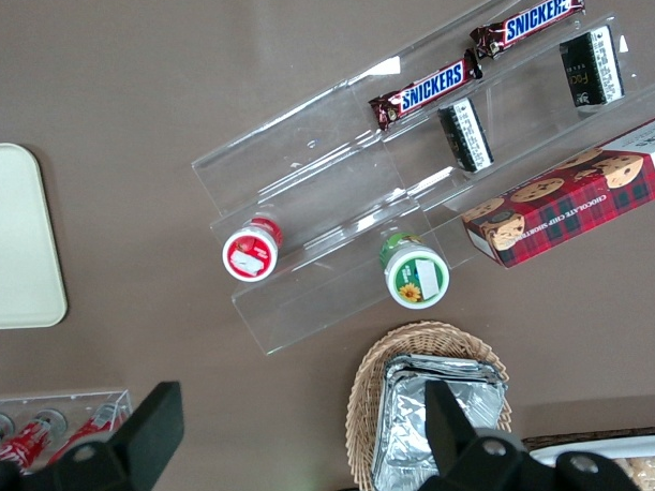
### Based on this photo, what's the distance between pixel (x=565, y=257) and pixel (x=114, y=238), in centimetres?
63.0cm.

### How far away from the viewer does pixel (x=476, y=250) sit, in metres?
0.491m.

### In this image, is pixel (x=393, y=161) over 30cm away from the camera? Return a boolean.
True

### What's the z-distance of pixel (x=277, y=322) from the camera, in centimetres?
55.1cm.

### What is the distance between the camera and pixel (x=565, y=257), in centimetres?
60.1cm.

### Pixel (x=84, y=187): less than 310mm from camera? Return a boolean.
False

